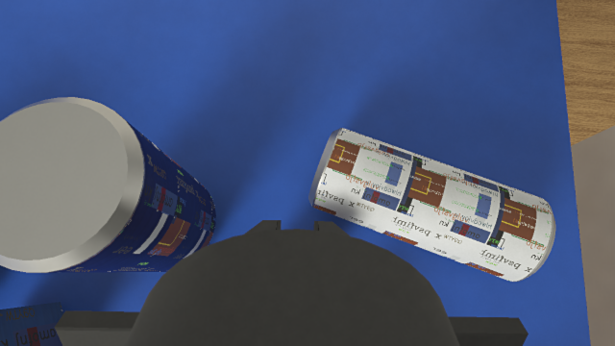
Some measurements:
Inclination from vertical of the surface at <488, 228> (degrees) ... 72
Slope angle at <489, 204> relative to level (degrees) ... 10
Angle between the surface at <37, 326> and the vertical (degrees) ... 0
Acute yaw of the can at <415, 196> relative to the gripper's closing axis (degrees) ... 20
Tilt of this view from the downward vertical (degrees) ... 15
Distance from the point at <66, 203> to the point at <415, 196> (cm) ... 16.0
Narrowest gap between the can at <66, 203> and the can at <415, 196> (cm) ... 6.2
